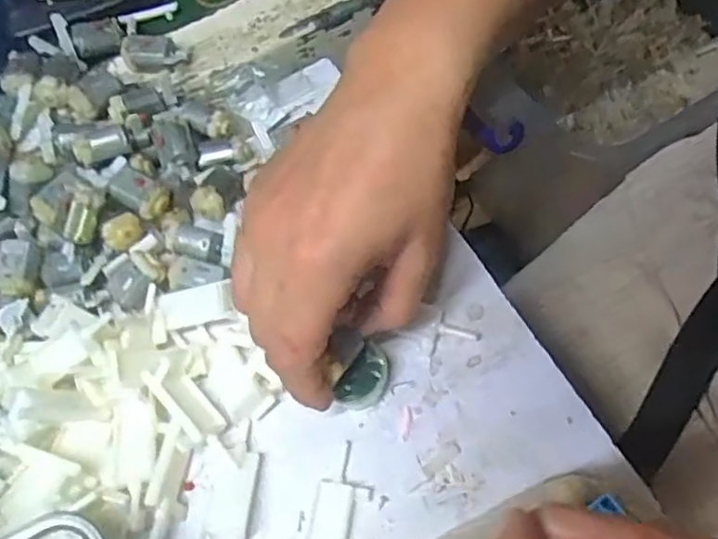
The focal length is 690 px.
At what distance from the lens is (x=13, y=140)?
38.4 cm

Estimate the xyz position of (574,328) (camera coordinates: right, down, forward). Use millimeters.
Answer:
(128, 35, 407)

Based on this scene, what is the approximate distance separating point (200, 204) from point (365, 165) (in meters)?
0.126

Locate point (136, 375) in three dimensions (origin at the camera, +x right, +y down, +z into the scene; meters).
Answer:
(-0.100, 0.048, 0.317)

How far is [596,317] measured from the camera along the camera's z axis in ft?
1.327

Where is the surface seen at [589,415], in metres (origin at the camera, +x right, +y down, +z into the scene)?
(0.106, 0.067, 0.315)

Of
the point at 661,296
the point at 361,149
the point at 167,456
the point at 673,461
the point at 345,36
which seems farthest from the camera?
the point at 345,36

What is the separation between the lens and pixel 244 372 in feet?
1.056

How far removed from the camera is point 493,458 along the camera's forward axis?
31.2 cm

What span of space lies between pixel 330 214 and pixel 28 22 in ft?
0.931

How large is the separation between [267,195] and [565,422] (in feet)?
0.555

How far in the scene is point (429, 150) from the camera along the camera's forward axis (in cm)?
26.7

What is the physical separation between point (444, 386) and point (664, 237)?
17.0 cm

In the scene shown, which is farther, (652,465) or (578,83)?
(578,83)

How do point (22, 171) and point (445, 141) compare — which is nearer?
point (445, 141)

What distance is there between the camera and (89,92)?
1.239 feet

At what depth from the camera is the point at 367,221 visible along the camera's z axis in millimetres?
257

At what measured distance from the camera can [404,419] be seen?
323 mm

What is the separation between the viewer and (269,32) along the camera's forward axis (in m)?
0.413

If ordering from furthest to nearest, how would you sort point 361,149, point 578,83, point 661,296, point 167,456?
point 578,83, point 661,296, point 167,456, point 361,149

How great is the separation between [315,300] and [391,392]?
9.2 centimetres

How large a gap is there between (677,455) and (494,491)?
4.53 inches

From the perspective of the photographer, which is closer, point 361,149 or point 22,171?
point 361,149
